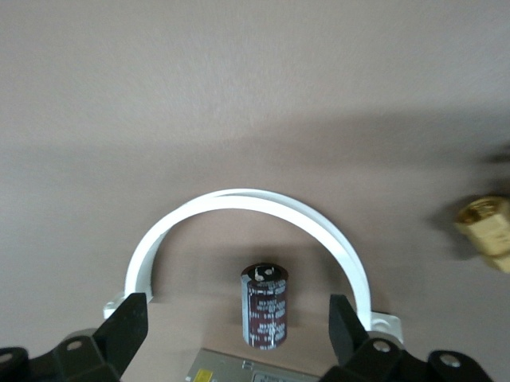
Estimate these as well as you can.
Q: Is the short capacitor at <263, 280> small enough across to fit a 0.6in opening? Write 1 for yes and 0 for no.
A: 0
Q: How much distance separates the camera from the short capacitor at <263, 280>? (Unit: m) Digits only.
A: 0.189
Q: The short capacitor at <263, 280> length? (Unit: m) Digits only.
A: 0.052
